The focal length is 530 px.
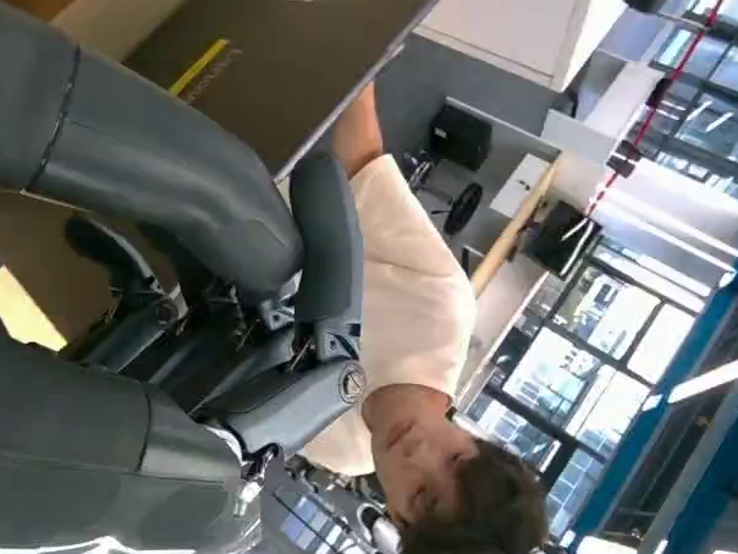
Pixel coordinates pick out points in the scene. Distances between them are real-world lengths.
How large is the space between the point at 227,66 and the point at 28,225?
172 mm

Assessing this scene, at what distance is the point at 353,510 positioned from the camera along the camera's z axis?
194.5 centimetres

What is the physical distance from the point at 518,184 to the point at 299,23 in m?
2.774

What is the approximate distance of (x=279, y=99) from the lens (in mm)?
302

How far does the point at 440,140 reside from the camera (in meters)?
3.270

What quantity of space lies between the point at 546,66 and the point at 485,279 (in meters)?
2.438

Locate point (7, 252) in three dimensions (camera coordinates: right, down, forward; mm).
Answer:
(-241, -16, 329)

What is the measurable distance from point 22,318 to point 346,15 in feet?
1.376

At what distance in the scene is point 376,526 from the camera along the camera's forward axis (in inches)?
73.63

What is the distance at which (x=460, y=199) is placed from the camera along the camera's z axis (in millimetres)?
3125

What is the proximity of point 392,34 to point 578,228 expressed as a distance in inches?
123.82

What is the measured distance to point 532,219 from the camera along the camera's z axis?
3.255 metres

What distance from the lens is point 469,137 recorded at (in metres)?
3.166

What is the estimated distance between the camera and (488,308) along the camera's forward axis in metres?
3.165

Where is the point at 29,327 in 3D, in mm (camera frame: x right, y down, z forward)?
(-347, 51, 505)

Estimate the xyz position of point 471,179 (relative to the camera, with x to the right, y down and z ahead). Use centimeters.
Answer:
(60.1, -58.8, 326.2)

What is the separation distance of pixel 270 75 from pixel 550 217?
10.366ft

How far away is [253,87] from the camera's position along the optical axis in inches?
12.64
